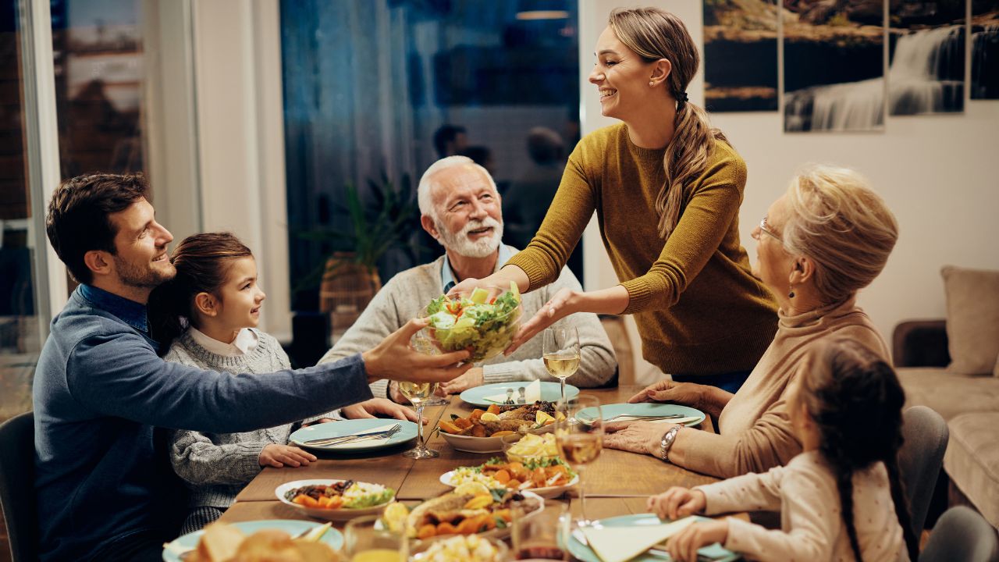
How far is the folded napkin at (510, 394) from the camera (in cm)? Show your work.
Edge pixels: (484, 399), (541, 383)
Physical size: about 15.2 cm
Apparent size = sqrt((541 - 484)^2 + (399 - 383)^2) = 59 px
Focal length: about 900 px
Distance = focal length * physical size / apparent size = 900 * 15.2 / 59 = 231.9 cm
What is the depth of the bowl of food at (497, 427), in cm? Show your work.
Edge pixels: (440, 434), (554, 422)
Physical size: about 24.7 cm
Apparent size = sqrt((554 - 440)^2 + (434 - 422)^2) = 115 px
Distance = focal length * physical size / apparent size = 900 * 24.7 / 115 = 193.3 cm
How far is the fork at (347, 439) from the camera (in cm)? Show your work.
Edge pixels: (305, 446), (402, 427)
Physical size: about 21.8 cm
Apparent size = sqrt((402 - 305)^2 + (446 - 427)^2) = 99 px
Distance = focal length * physical size / apparent size = 900 * 21.8 / 99 = 198.2 cm
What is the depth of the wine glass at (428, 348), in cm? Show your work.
Edge pixels: (421, 329), (441, 403)
Physical size: about 15.4 cm
Apparent size = sqrt((441 - 421)^2 + (403 - 329)^2) = 77 px
Distance = focal length * physical size / apparent size = 900 * 15.4 / 77 = 180.0 cm
